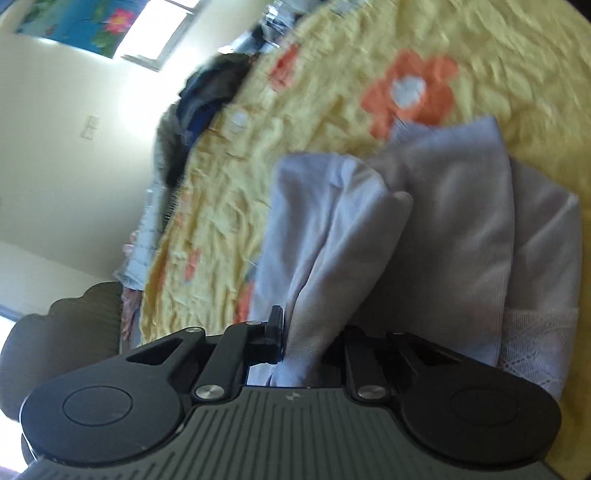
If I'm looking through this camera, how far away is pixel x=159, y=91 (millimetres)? around 1642 mm
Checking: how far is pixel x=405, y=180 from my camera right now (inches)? around 5.5 in
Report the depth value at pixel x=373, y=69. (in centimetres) around 22.5 cm
